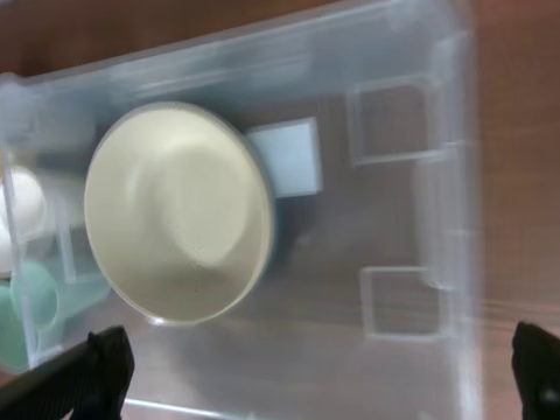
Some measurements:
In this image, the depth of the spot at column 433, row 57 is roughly 0.319 m.
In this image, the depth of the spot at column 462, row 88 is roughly 0.311 m.
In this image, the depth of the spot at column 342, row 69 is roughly 0.353 m.
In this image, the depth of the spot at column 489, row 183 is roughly 0.310 m.
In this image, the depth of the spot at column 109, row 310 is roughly 0.509 m.
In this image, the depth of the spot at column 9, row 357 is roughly 0.513 m.
